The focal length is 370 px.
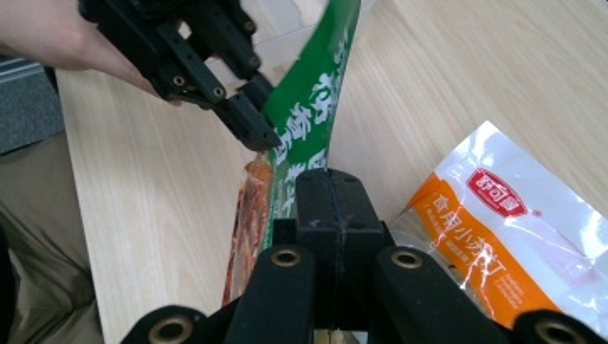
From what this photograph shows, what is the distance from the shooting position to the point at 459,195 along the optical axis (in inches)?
11.34

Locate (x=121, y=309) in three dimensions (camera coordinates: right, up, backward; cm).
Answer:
(-14.4, -10.8, -28.0)

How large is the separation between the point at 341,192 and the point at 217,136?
268mm

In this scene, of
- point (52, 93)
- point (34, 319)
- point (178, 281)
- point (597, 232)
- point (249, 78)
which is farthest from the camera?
point (52, 93)

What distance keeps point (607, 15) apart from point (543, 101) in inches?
6.07

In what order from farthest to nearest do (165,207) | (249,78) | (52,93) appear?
1. (52,93)
2. (165,207)
3. (249,78)

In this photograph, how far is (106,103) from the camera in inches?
13.99

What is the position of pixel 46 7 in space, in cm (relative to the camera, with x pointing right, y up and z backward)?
(-14.4, 9.2, -19.6)

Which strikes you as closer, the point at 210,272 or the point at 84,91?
the point at 210,272

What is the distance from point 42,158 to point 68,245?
110mm

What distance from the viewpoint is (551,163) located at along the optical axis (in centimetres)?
34.4

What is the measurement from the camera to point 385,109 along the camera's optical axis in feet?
1.19

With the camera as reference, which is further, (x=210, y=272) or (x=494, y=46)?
(x=494, y=46)

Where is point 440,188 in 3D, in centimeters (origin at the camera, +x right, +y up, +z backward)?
(10.5, -1.3, -28.7)

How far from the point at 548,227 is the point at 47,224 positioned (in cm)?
48.2

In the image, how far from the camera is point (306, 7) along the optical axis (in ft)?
1.36

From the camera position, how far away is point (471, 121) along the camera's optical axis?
360mm

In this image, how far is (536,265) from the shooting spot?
0.25 metres

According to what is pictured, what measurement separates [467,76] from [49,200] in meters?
0.48

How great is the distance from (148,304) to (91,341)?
146 mm

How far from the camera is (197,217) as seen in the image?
1.025ft

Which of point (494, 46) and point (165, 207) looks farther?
point (494, 46)

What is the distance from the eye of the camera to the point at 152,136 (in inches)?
13.46
